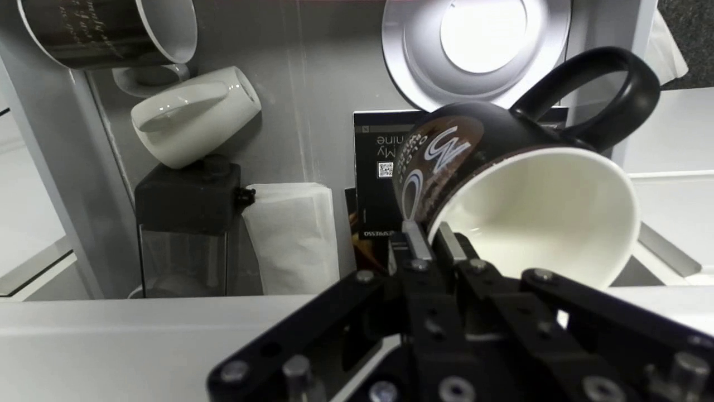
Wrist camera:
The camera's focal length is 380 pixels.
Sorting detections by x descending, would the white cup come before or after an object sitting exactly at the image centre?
After
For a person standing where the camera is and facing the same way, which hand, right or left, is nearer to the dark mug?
Left
